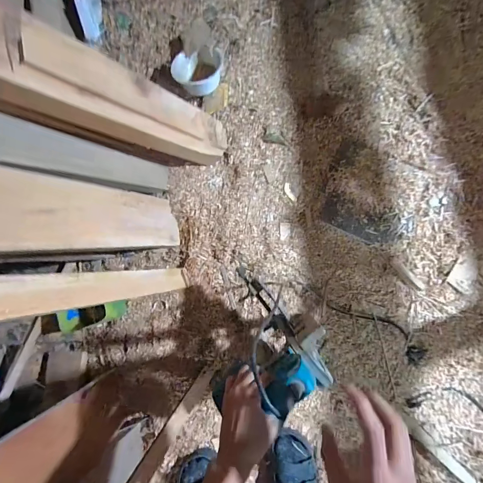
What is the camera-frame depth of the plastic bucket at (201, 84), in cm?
82.8
